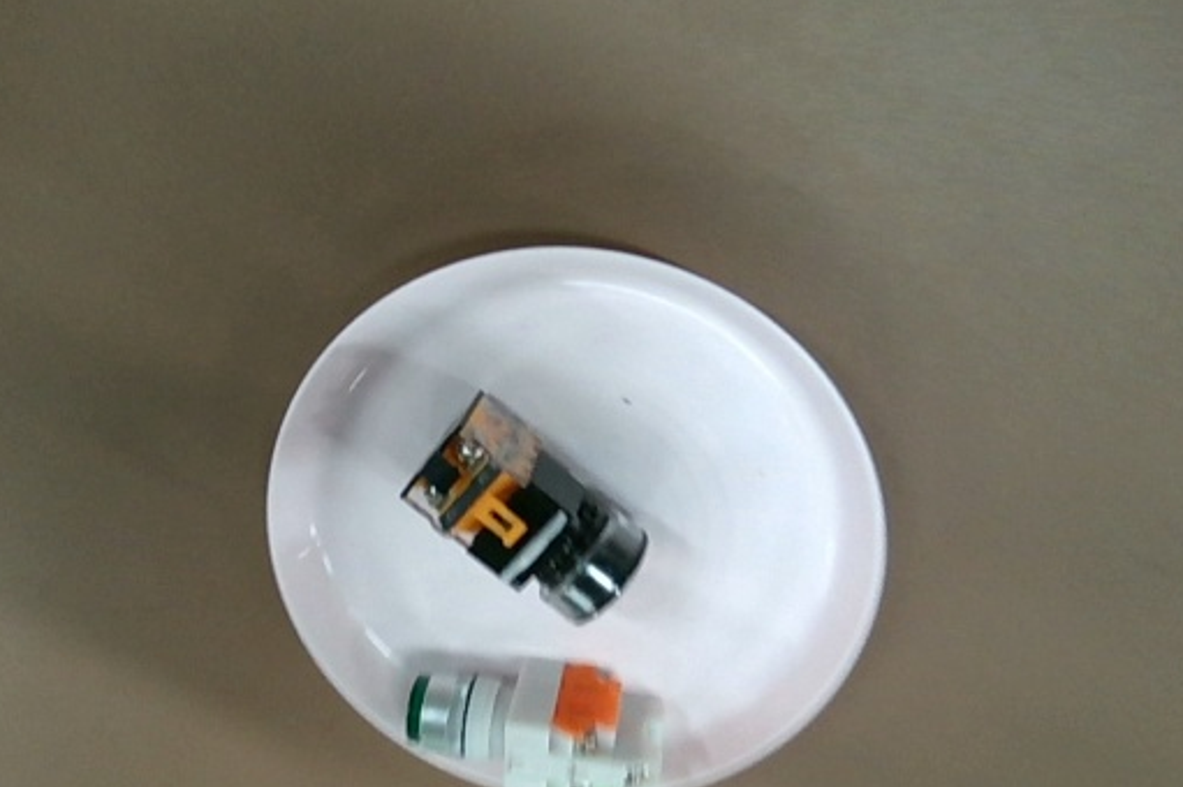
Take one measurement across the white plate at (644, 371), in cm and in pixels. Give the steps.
Actual size ~ 18.4 cm
Opposite edges: (270, 493), (883, 550)
Apparent size = sqrt((883 - 270)**2 + (550 - 493)**2) = 616 px
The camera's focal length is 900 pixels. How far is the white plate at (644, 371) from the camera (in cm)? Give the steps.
Distance = focal length * actual size / apparent size = 900 * 18.4 / 616 = 26.9 cm
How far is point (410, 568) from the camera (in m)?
0.297
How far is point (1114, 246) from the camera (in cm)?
22.6
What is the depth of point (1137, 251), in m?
0.225
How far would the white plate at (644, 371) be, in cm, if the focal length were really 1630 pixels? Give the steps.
Distance = focal length * actual size / apparent size = 1630 * 18.4 / 616 = 48.7 cm
